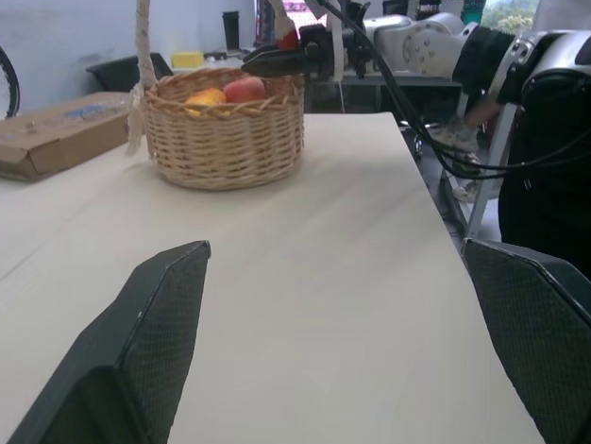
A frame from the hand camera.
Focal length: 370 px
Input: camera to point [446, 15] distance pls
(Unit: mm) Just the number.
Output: 397
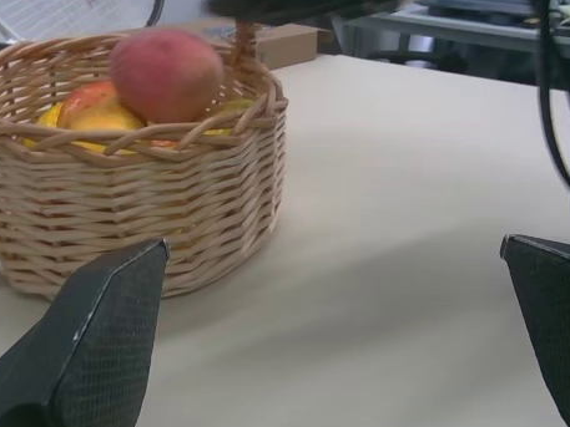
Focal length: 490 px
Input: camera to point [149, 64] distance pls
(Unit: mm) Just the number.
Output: 277
